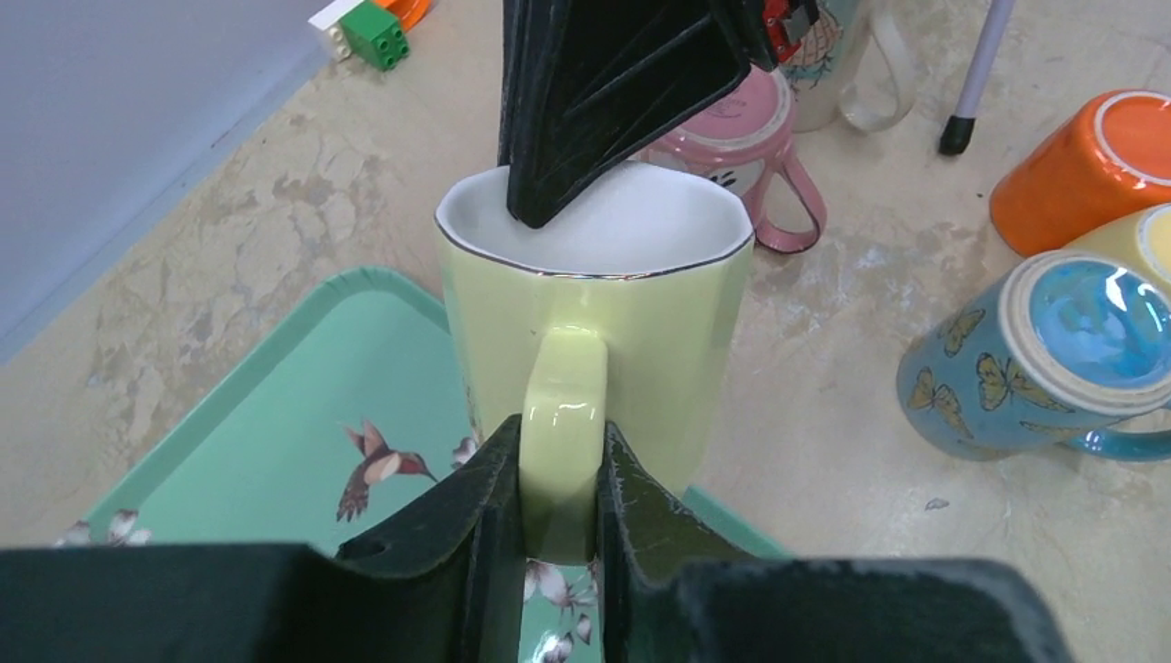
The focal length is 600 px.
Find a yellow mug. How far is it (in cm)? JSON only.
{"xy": [591, 300], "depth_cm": 13.1}
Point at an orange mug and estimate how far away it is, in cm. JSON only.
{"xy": [1091, 178], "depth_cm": 34.6}
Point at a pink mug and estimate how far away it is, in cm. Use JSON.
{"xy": [729, 145], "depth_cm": 31.1}
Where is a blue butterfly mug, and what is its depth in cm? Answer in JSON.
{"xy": [1043, 366], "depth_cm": 26.4}
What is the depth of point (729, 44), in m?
0.158
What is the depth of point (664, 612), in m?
0.045
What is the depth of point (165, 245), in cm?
43.3
